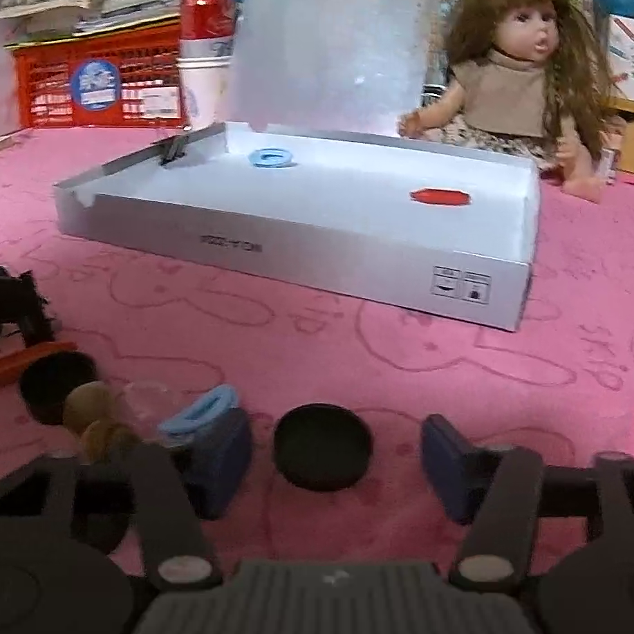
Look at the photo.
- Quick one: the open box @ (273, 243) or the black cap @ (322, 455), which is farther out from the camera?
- The open box, it's more distant.
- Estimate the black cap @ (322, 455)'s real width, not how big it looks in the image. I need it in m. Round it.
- 0.03 m
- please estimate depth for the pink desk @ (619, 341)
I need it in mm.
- I'd say 229 mm.
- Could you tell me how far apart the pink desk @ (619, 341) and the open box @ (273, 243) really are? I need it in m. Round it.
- I'd say 0.18 m.
